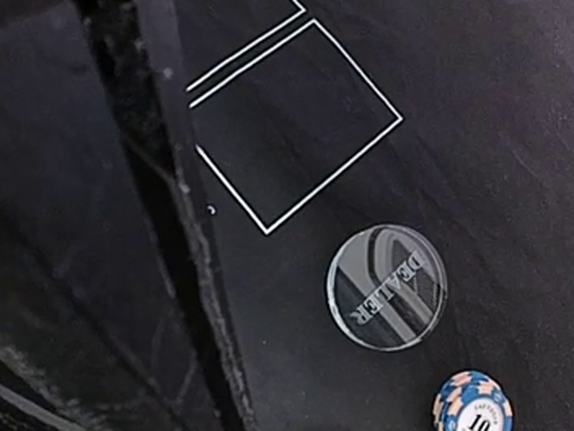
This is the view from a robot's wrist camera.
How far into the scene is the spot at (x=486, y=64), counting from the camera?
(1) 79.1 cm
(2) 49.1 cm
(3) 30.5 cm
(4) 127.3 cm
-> 3
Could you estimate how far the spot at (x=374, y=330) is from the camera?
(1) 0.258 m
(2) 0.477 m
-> 1
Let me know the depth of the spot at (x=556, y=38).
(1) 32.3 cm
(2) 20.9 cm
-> 1
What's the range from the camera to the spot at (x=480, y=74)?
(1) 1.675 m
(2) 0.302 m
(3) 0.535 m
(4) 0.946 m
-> 2
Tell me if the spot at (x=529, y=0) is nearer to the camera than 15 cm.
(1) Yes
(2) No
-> 2
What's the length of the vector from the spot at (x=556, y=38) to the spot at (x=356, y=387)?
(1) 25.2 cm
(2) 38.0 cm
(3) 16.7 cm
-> 1
